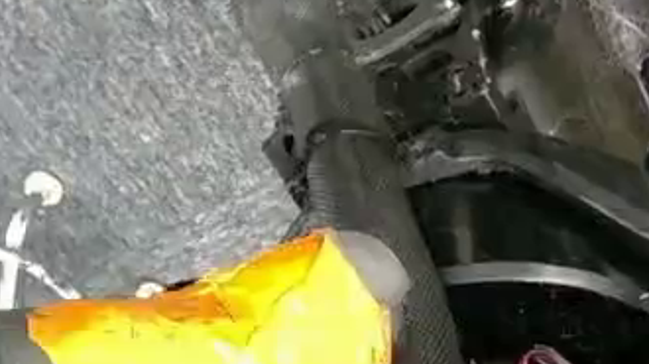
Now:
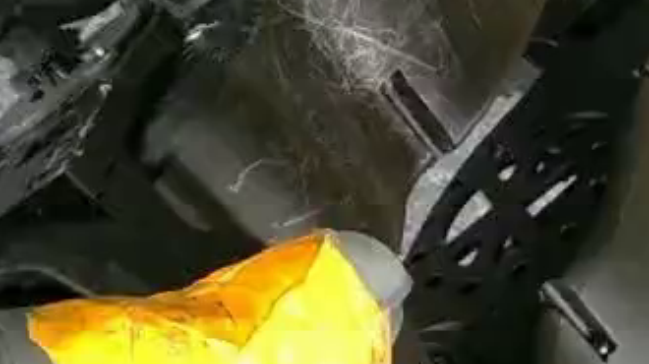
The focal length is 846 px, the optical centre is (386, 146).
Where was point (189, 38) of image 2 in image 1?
[505, 4]
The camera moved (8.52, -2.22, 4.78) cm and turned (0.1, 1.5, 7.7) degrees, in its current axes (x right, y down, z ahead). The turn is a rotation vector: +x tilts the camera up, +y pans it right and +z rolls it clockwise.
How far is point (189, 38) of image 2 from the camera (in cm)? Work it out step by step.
Same point in image 1: (505, 4)
Lens distortion: small
Without the rotation = (505, 4) rotated by (-0.1, -1.5, -7.7) degrees = (463, -7)
Disparity in x = 463 − 189 = 274 px
Pixels from centre = 463 − 386 = 77 px
Depth = (focal length × move right − pixels from centre × move ahead) / disparity = (846 × 8.52 − 77 × 4.78) / 274 = (7207.92 − 368.06) / 274 = 6839.86 / 274 = 25.0 cm
